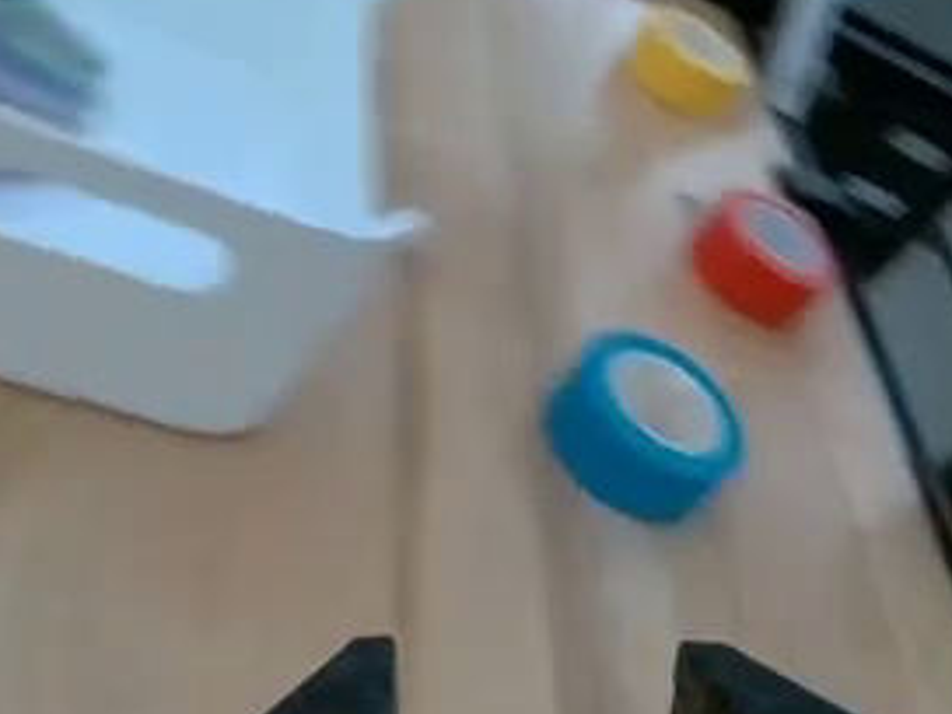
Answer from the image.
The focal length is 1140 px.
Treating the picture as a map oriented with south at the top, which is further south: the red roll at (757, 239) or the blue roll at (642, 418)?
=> the red roll
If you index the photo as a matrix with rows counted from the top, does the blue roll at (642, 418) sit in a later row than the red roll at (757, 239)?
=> yes
